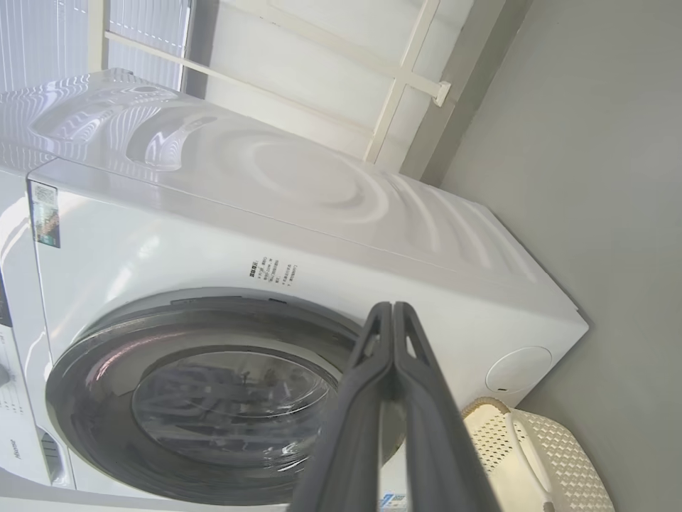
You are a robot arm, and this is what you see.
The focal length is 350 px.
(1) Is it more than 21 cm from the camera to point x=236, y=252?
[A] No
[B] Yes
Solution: B
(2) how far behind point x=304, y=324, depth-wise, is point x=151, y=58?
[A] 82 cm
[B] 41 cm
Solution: A
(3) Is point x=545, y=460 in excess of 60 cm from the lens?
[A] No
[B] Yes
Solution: A
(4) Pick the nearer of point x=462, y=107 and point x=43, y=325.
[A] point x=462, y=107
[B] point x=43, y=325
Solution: B
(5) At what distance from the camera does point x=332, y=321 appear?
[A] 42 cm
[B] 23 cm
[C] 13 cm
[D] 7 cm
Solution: A
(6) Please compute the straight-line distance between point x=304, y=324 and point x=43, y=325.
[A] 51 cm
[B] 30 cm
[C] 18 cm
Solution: B
